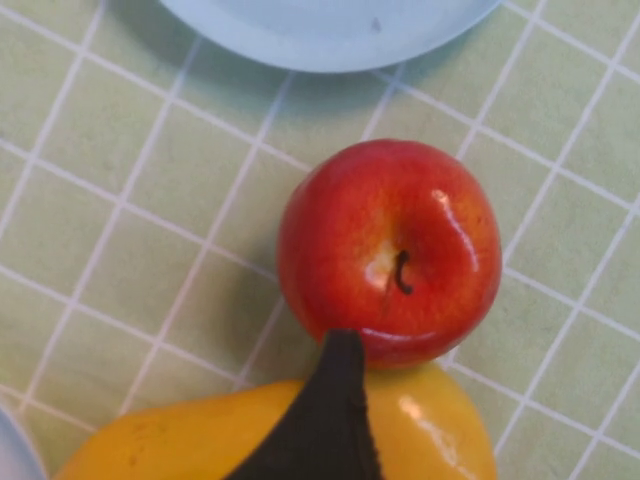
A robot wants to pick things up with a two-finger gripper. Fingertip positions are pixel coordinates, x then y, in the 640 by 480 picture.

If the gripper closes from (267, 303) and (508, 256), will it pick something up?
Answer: Yes

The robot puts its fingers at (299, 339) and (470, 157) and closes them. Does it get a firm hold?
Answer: Yes

